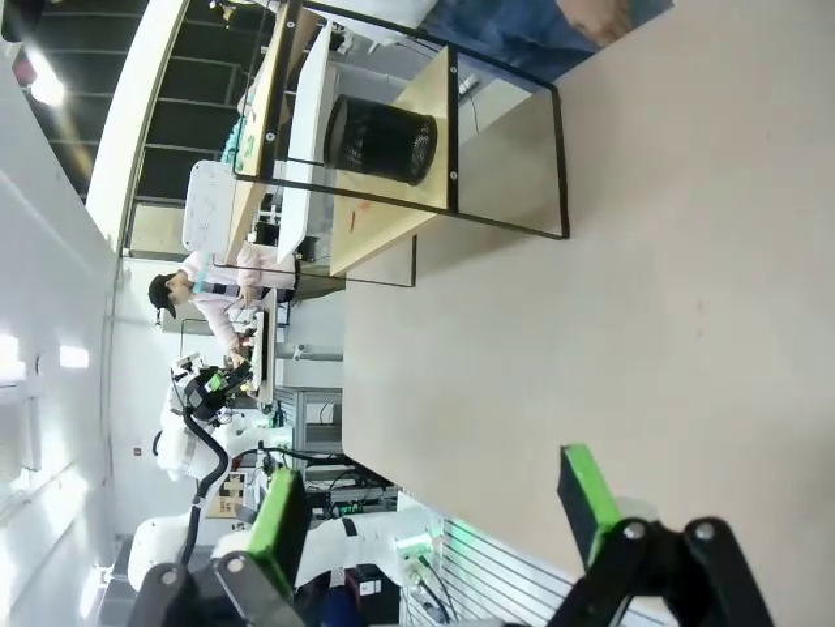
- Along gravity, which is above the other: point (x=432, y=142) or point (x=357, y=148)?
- Point (x=357, y=148)
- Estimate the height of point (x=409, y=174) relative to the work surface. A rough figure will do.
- 173 millimeters
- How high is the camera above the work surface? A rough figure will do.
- 375 millimeters
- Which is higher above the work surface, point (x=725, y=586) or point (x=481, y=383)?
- Point (x=725, y=586)
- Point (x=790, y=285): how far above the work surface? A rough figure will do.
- 0 millimeters
